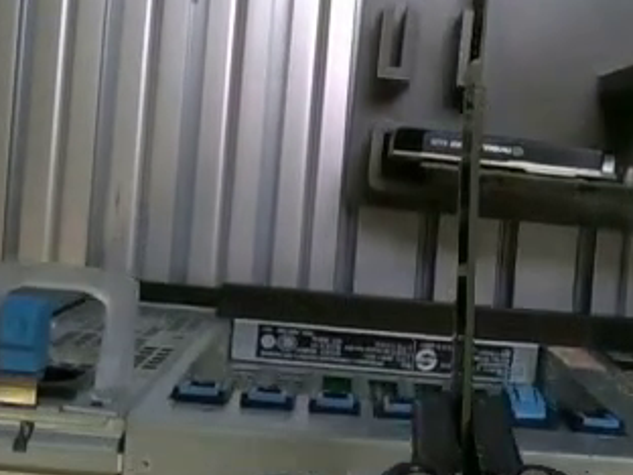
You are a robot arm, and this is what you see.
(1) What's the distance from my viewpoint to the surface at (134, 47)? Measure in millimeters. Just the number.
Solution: 384
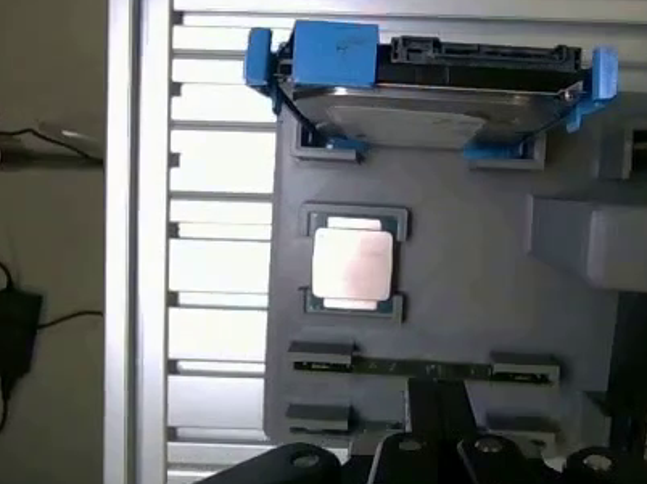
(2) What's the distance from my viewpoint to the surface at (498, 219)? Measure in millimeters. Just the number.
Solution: 342
